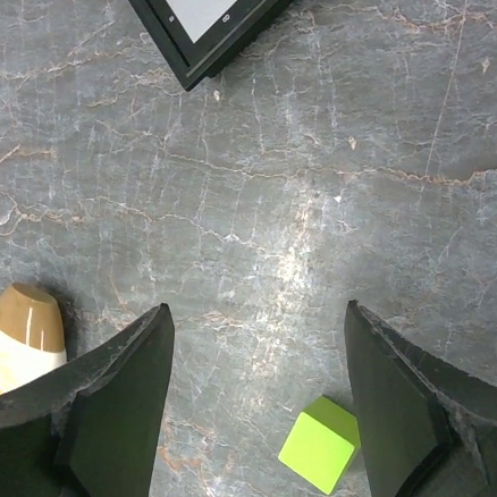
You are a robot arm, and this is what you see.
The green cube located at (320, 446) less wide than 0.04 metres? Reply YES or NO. YES
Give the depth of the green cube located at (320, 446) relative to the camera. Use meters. The camera is 0.192 metres from the green cube located at (320, 446).
